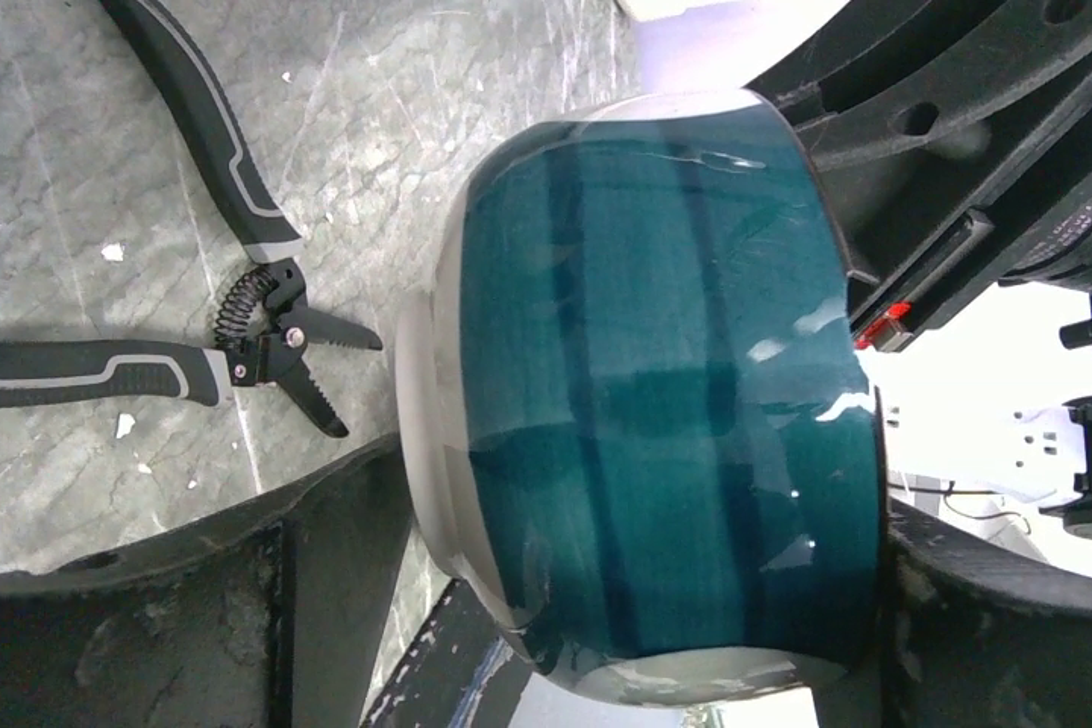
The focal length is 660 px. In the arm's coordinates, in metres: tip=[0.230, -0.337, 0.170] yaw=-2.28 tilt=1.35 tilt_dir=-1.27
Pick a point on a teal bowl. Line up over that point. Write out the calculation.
Teal bowl: pixel (636, 398)
Going straight down, the gripper lands at: (152, 432)
Offset right in the image ≈ -0.061 m (as if seen from straight overhead; perspective puts the point's pixel right of the landing spot)
Offset up in the image ≈ 0.008 m
Image right, in the arm's axes = (cos(yaw), sin(yaw)) = (cos(-2.28), sin(-2.28)) = (-0.651, -0.759)
Image up, in the arm's axes = (-sin(yaw), cos(yaw)) = (0.759, -0.651)
Move = offset right × image right + offset up × image up = -0.061 × (-0.651, -0.759) + 0.008 × (0.759, -0.651) = (0.046, 0.041) m
New position = tip + move = (0.230, -0.337) + (0.046, 0.041) = (0.276, -0.296) m
Length of the move = √(0.046² + 0.041²) = 0.062 m
Lined up to begin with (within 0.02 m)? 0.062 ≥ 0.02, so no
